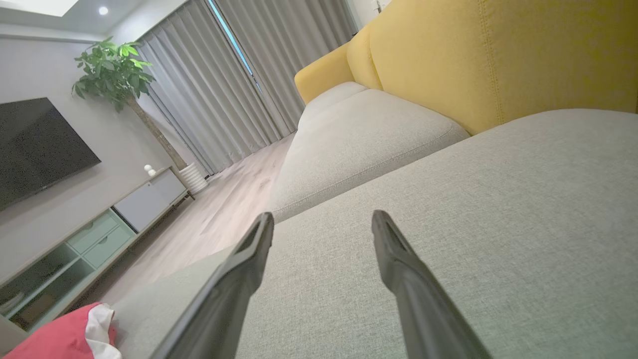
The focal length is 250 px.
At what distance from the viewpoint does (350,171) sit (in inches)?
24.04

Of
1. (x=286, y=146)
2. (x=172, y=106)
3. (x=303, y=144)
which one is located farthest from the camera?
(x=172, y=106)

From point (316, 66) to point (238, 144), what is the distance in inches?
71.41

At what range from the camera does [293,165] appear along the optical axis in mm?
815

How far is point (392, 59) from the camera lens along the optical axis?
1.021 meters

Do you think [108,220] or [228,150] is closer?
[108,220]

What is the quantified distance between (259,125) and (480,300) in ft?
12.461

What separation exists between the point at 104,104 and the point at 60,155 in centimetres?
101.0

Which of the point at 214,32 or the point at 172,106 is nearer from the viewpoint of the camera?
the point at 214,32

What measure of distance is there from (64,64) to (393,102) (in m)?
3.536

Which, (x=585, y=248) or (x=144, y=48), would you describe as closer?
(x=585, y=248)

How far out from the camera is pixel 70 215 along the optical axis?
203.2 centimetres

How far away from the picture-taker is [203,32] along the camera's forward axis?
3106 mm

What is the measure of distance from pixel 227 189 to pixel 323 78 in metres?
1.561

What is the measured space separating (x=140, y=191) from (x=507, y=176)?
282.6cm

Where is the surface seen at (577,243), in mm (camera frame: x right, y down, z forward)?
(201, 34, 183)

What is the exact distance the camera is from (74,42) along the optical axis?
2640 millimetres

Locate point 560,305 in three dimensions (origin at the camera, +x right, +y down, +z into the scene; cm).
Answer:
(16.2, 7.1, 15.7)

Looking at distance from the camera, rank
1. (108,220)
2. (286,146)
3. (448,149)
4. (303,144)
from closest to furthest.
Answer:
(448,149) → (303,144) → (108,220) → (286,146)

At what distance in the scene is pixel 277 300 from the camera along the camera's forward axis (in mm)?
282

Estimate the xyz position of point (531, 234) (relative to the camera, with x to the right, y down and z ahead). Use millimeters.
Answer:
(184, 30, 208)

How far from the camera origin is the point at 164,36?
10.238 ft

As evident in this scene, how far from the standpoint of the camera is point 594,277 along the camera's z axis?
16.0 cm
